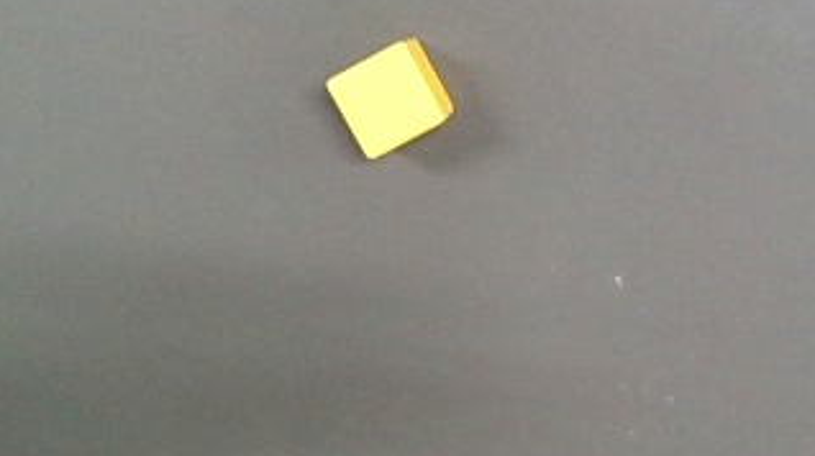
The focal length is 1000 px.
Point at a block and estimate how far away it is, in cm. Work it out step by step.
Position in the image: (390, 96)
Opposite edges: (346, 122), (433, 74)
Size in the image = √((433 - 346)² + (122 - 74)²) = 99 px
Real size ≈ 5.5 cm
Distance from the camera = focal length · real size / size in the image = 1000 · 5.5 / 99 = 55.6 cm
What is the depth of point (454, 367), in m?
0.634
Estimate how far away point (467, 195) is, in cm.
61.0
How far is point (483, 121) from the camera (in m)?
0.600
